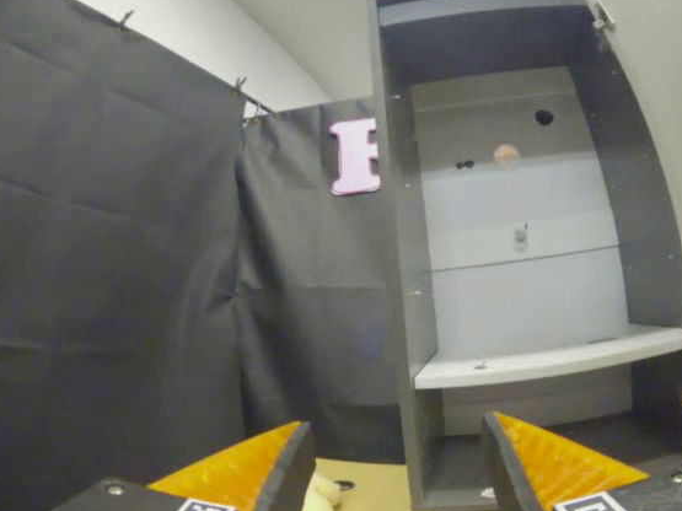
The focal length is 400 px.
Okay, how far behind point (186, 195) does point (343, 125) sit? (in inches) approx. 7.5in
Compute the norm of the vector from the open grey cabinet at (521, 261) to point (318, 292). (in inches) approx. 26.3in
What's the range from the camera to the open grey cabinet at (521, 261)? (in inches) approx. 27.0in
Tell me if point (521, 472) is farther away than point (458, 383). no
